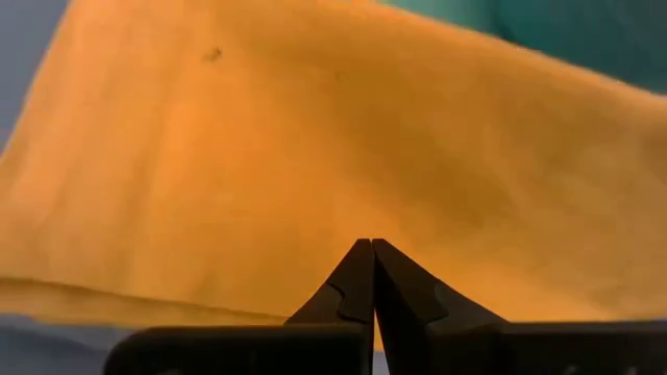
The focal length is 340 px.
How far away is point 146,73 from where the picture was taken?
0.376 feet

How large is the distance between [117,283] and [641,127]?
24.2 cm

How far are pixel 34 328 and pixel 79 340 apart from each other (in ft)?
0.038

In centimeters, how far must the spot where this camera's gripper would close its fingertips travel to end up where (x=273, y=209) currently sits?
3.7

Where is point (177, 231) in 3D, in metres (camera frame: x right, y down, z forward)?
(-0.052, 0.013, 0.110)

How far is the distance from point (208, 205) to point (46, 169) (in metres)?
0.047

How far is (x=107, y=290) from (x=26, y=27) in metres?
0.086

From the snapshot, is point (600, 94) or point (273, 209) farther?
point (600, 94)

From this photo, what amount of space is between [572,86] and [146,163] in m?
0.191

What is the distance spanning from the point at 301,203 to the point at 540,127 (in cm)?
12.5

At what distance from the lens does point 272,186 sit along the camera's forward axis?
0.122 meters

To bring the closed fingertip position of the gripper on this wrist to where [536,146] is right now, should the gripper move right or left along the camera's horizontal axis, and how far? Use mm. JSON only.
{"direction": "right", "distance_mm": 88}

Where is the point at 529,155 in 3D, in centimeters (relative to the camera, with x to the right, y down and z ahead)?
(9.4, -1.7, 16.3)

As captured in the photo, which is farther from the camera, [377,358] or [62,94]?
[377,358]

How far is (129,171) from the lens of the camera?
4.26 inches

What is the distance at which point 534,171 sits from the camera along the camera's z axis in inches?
6.47

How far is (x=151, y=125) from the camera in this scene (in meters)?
0.113

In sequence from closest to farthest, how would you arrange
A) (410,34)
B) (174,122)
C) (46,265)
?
(46,265) < (174,122) < (410,34)

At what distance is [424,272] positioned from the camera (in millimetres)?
80

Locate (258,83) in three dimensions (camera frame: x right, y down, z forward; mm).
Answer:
(-29, -41, 128)

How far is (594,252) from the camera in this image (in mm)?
173

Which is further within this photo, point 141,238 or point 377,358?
point 377,358

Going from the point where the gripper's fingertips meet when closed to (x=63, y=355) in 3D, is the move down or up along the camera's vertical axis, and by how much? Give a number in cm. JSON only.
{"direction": "down", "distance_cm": 2.8}

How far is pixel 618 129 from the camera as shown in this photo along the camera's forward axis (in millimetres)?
172

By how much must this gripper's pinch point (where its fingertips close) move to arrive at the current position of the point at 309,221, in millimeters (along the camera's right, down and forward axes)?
(-20, -8, 13)

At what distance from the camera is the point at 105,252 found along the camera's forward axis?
0.328 ft

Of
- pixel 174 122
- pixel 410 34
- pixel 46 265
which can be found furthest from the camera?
pixel 410 34
